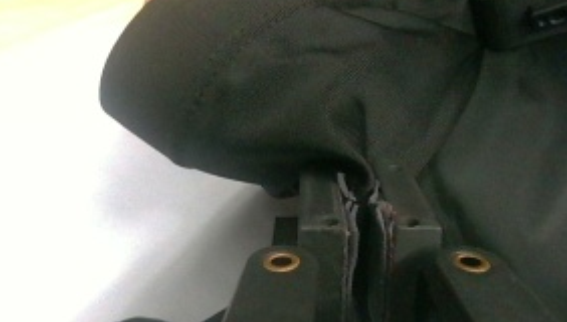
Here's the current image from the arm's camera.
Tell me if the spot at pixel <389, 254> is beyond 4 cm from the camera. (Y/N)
Y

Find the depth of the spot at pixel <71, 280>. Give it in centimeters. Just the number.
16.0

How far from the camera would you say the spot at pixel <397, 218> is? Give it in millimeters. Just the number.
80

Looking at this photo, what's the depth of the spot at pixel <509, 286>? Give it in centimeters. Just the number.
6.4

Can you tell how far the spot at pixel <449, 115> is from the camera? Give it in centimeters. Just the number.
16.0

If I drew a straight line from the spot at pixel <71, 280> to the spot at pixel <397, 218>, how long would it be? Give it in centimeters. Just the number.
13.1

